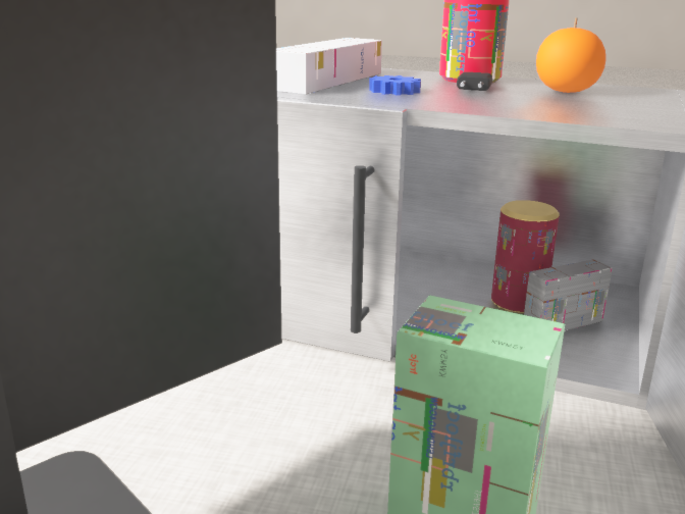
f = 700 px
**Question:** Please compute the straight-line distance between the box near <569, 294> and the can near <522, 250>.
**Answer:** 7.0 centimetres

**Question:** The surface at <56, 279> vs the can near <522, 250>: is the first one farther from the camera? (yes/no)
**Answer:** no

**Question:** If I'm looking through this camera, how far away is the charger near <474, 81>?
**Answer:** 75.5 centimetres

